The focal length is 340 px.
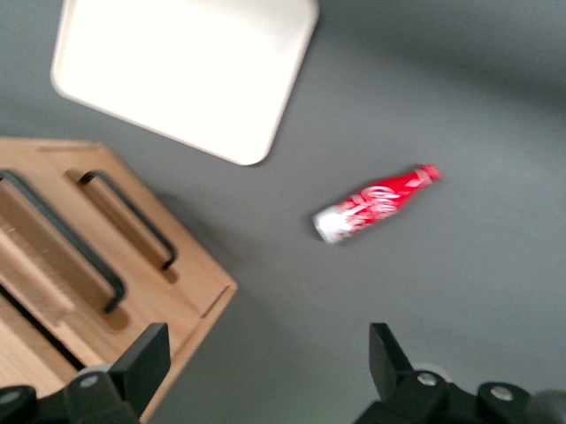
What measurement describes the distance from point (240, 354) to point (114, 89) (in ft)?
1.690

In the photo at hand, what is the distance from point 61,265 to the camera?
0.318 m

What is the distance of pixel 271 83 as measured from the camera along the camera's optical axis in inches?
20.80

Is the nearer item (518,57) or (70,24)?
(518,57)

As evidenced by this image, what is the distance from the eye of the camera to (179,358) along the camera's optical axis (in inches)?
14.66

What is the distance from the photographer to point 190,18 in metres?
0.522

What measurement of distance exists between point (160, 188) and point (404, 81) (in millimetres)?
431

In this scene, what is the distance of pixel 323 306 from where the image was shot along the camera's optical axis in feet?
1.951

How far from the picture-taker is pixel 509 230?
1.740 feet

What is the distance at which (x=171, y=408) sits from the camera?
67.7 centimetres

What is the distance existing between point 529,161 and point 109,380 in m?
0.596

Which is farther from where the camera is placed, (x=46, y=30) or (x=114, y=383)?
(x=46, y=30)

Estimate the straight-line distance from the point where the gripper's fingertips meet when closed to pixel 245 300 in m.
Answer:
0.472

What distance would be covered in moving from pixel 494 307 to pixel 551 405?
21.98 inches

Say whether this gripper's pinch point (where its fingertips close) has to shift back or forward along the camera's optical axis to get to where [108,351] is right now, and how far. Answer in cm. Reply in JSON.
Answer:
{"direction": "forward", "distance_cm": 14.1}

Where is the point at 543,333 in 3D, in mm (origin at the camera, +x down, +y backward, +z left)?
(200, -556, -423)

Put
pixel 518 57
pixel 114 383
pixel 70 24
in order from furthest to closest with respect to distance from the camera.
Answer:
1. pixel 70 24
2. pixel 518 57
3. pixel 114 383

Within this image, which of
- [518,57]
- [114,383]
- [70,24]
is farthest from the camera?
[70,24]

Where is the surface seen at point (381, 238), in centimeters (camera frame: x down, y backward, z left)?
(4.3, -55.8, -15.5)

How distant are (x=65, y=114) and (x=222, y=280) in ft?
1.288

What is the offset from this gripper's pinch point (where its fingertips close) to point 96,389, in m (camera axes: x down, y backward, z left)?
(-0.004, 0.061, 0.043)

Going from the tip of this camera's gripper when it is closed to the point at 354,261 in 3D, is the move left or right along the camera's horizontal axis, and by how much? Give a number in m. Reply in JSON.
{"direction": "right", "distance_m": 0.122}

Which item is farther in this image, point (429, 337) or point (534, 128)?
point (429, 337)

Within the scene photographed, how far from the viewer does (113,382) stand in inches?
4.12

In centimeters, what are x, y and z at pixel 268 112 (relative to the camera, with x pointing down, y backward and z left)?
(-15.8, -53.8, 3.0)

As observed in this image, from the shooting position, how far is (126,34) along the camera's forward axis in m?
0.538

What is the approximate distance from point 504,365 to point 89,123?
82.1 cm
